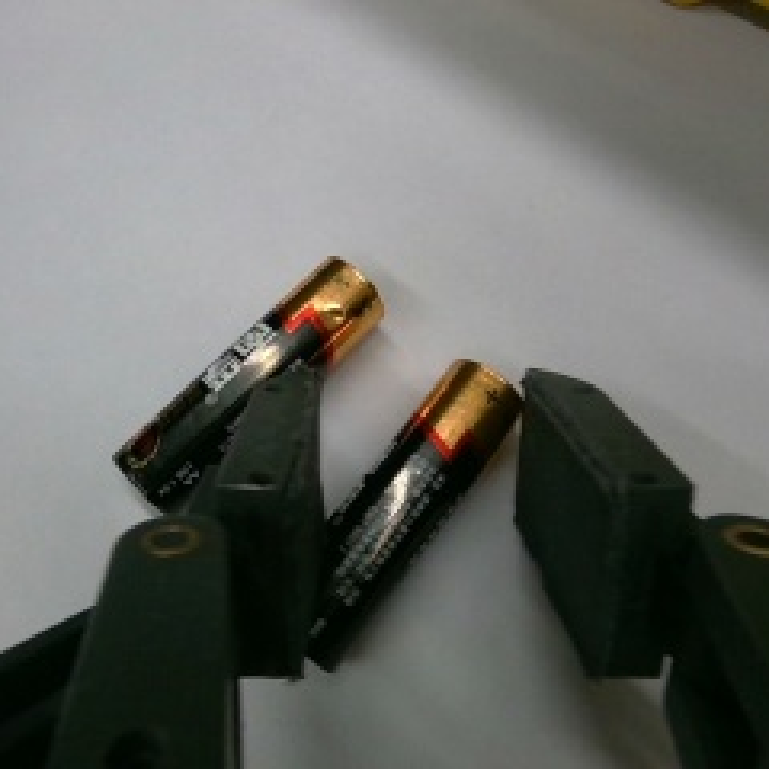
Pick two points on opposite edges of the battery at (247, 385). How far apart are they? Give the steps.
True span ≈ 4.8 cm
Endpoints: (136, 486), (367, 279)
Span in pixels = √((367 − 136)² + (486 − 279)²) = 310 px
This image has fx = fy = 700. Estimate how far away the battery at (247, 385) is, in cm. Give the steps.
Distance from the camera = focal length × true span ÷ span in pixels = 700 × 4.8 ÷ 310 = 10.8 cm
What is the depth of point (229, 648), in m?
0.053
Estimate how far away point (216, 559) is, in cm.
6.2
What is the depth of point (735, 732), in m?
0.058
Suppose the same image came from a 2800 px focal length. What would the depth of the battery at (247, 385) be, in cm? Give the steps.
Distance from the camera = focal length × true span ÷ span in pixels = 2800 × 4.8 ÷ 310 = 43.4 cm
